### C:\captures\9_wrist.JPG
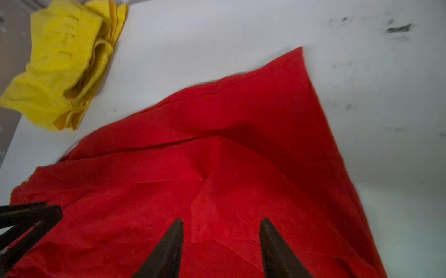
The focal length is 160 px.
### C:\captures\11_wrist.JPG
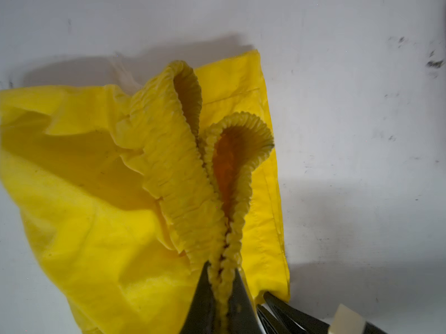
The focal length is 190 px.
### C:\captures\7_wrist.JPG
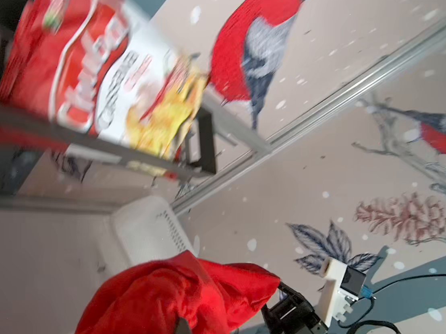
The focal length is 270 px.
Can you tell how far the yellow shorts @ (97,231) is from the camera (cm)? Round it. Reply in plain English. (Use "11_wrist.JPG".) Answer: Relative to the camera, the yellow shorts @ (97,231) sits at a depth of 18 cm.
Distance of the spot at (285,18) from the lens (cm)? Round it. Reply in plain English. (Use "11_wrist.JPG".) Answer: The depth of the spot at (285,18) is 23 cm.
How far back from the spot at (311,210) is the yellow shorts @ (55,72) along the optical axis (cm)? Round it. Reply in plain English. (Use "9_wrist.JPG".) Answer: The range offset of the yellow shorts @ (55,72) beyond the spot at (311,210) is 18 cm.
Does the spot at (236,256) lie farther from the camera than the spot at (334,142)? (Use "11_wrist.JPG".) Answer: no
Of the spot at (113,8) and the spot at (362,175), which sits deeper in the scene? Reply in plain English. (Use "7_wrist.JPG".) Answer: Of the spot at (113,8) and the spot at (362,175), the one with the larger depth is the spot at (362,175).
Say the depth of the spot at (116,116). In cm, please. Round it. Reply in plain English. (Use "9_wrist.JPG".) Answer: The camera is separated from the spot at (116,116) by 31 cm.
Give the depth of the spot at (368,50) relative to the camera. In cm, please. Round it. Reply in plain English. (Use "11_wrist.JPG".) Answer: Looking through the camera, the spot at (368,50) is about 25 cm away.
